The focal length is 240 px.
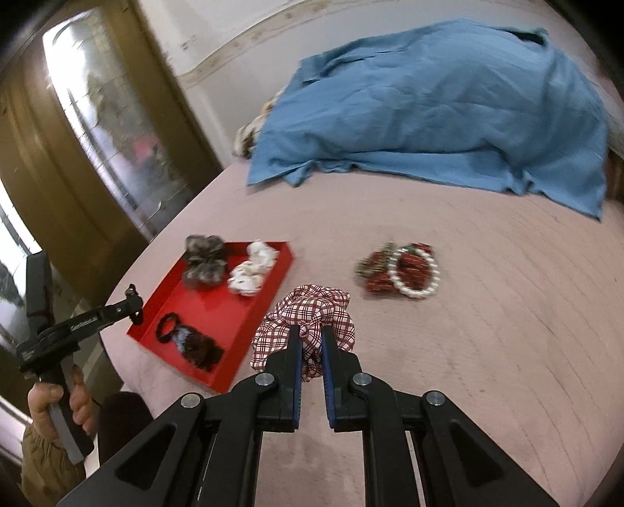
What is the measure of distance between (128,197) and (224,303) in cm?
92.1

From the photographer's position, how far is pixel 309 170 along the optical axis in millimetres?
582

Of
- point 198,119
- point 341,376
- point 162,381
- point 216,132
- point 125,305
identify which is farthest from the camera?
point 216,132

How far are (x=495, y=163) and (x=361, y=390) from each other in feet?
1.772

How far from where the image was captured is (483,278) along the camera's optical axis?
0.813 feet

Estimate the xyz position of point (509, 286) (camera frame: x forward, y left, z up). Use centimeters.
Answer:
(22.4, -25.7, -2.3)

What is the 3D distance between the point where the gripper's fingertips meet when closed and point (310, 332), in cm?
0.2

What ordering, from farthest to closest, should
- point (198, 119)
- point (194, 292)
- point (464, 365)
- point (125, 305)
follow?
point (198, 119), point (194, 292), point (125, 305), point (464, 365)

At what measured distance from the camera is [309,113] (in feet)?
1.842

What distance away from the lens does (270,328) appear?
139mm

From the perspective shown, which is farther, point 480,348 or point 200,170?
point 200,170

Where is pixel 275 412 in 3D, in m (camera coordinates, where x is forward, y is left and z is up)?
(0.069, 0.011, -0.048)

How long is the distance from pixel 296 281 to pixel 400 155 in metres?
0.371

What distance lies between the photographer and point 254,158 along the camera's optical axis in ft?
2.166

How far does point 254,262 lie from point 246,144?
60.2 cm

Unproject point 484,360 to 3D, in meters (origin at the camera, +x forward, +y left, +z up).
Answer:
(0.186, -0.183, -0.096)

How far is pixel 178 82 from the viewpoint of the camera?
0.821 m

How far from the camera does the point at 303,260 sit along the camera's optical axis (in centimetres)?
37.5

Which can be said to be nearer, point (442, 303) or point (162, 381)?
point (442, 303)

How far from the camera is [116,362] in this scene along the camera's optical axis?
0.350 meters

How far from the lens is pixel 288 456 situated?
0.182 metres

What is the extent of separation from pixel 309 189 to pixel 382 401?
52.3 cm

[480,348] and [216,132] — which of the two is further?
[216,132]

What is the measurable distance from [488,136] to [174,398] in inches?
27.86

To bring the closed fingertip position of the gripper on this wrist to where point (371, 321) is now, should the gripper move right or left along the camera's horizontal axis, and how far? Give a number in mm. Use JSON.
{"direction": "right", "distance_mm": 72}

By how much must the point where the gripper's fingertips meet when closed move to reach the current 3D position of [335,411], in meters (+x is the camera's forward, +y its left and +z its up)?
(-0.062, -0.008, -0.010)

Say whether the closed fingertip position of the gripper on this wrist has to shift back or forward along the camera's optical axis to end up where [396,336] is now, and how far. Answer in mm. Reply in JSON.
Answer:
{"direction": "forward", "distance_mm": 115}
